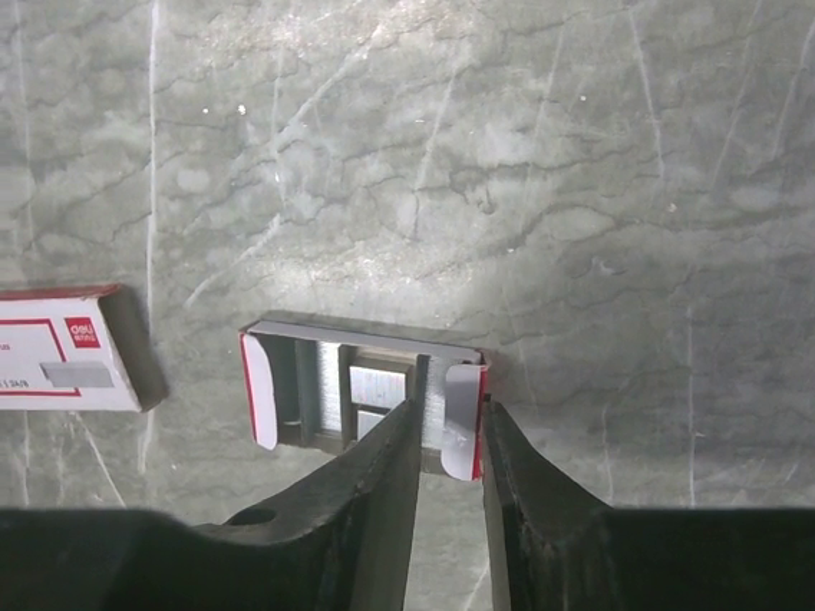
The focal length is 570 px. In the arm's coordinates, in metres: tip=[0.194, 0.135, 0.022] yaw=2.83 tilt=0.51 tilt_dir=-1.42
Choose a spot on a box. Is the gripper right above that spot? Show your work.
Box: at (75, 344)
Spot straight below the gripper: (451, 408)
Error right in the image ≈ -0.119 m
Error up in the image ≈ 0.007 m
Image right, in the arm's axes = (cos(yaw), sin(yaw)) = (cos(2.83), sin(2.83)) = (-0.952, 0.307)
Image up, in the arm's axes = (-sin(yaw), cos(yaw)) = (-0.307, -0.952)
Move = error right × image right + error up × image up = -0.119 × (-0.952, 0.307) + 0.007 × (-0.307, -0.952) = (0.111, -0.043) m
Target = tip + move = (0.194, 0.135) + (0.111, -0.043) = (0.305, 0.092) m
Length of the move = √(0.111² + (-0.043)²) = 0.119 m
Lined up (within 0.02 m)? 0.119 ≥ 0.02, so no
